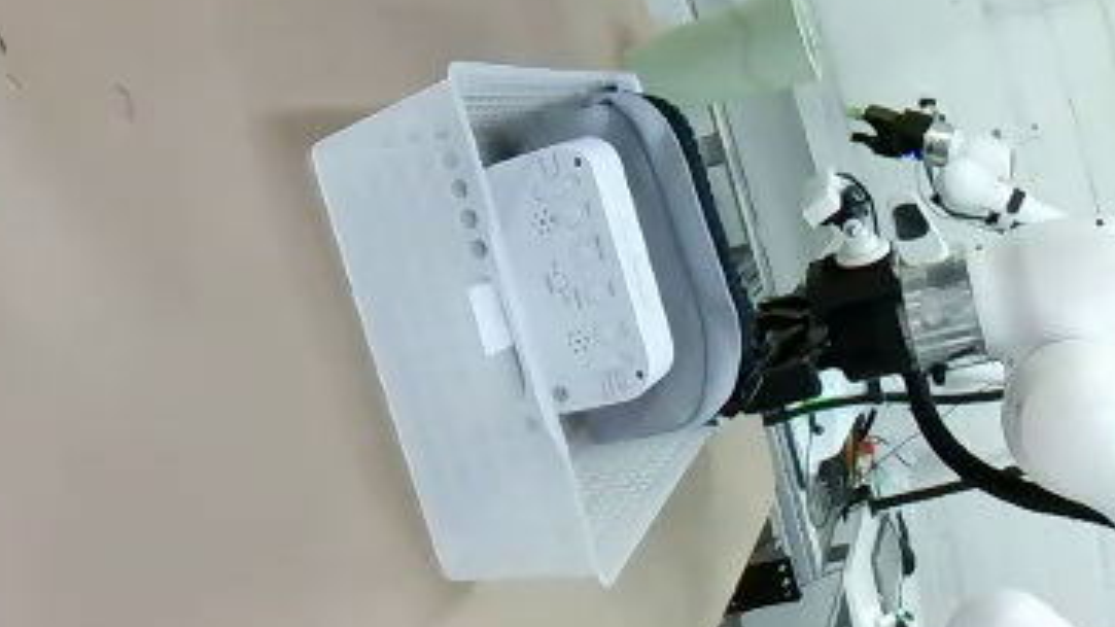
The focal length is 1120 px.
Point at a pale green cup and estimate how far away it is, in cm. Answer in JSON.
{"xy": [730, 54], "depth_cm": 87.7}
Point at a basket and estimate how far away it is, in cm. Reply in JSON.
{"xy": [424, 288], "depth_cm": 44.0}
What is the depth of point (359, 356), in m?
0.450
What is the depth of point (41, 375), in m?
0.298
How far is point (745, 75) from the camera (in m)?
0.880
